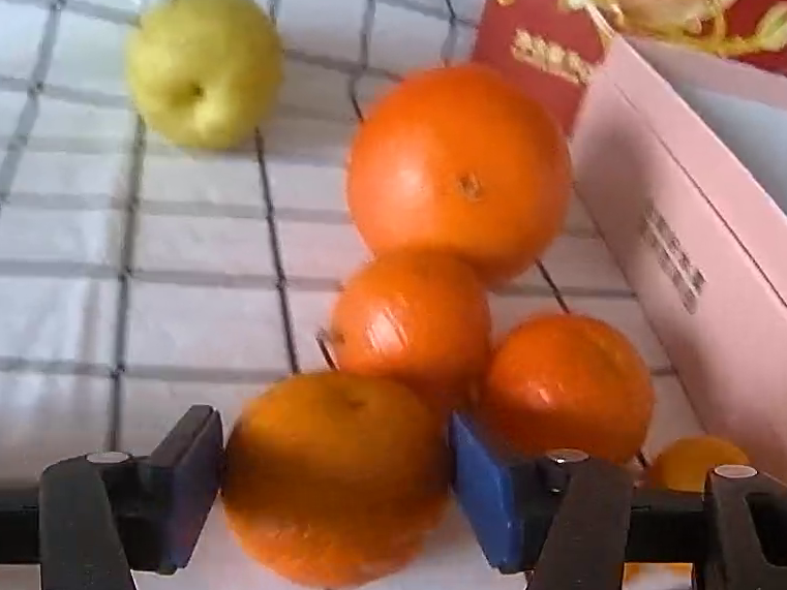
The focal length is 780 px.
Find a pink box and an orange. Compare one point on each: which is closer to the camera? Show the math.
Pink box: at (700, 163), depth ≈ 23.2 cm
Orange: at (338, 466), depth ≈ 12.6 cm
Compare the depths: 12.6 < 23.2
Answer: orange
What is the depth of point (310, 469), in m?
0.126
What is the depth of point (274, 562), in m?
0.130
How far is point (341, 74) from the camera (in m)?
0.353
